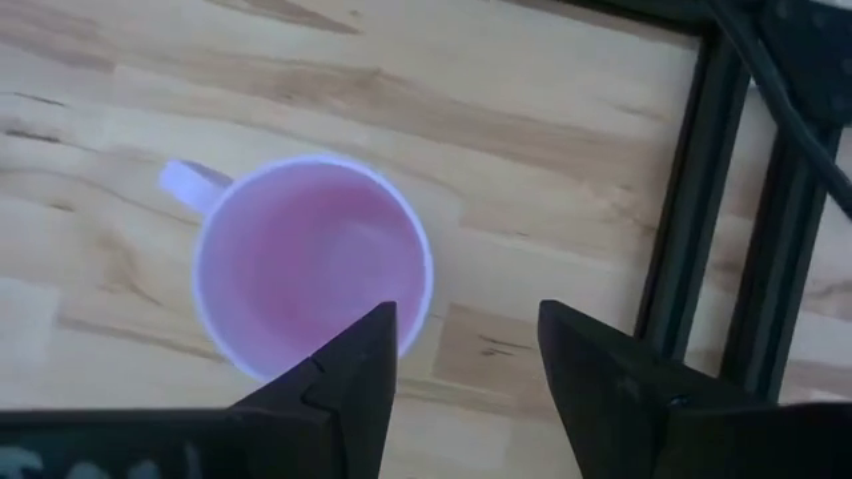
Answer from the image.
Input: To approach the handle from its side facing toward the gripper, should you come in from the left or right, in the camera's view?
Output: right
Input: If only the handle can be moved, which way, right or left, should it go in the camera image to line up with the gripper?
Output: right
